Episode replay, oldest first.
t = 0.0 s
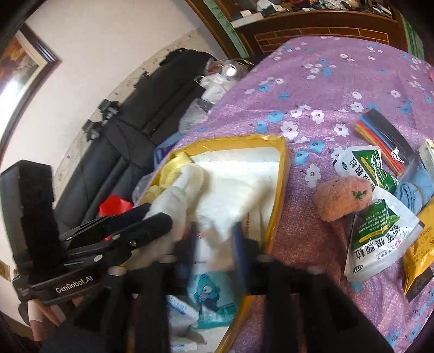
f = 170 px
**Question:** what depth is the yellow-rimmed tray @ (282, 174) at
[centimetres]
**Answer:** About 14.0 cm

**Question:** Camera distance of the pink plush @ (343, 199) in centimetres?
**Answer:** About 10.4 cm

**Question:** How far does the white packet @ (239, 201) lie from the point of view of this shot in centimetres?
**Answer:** About 17.0 cm

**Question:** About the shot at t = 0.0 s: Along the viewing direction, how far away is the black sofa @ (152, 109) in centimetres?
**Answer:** About 97.7 cm

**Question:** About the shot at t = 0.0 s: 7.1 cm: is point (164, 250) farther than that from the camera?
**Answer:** Yes

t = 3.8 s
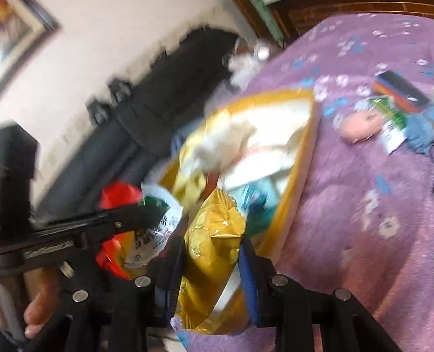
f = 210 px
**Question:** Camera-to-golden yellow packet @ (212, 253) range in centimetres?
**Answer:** About 10.9 cm

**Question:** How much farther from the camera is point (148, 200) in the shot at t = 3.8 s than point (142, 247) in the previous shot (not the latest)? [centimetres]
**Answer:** 5.8 cm

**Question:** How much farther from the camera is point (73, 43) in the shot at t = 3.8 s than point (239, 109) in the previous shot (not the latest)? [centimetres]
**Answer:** 63.1 cm

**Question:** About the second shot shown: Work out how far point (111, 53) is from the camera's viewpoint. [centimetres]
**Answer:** About 108.6 cm

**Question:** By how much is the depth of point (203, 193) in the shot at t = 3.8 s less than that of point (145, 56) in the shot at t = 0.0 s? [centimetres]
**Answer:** 72.8 cm

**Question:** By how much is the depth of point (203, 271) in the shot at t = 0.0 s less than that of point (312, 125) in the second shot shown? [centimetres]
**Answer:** 7.8 cm

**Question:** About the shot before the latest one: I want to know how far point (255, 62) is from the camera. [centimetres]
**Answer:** About 94.0 cm

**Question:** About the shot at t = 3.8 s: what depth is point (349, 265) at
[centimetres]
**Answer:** About 14.0 cm

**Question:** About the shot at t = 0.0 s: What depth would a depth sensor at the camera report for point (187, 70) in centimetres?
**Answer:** About 100.9 cm

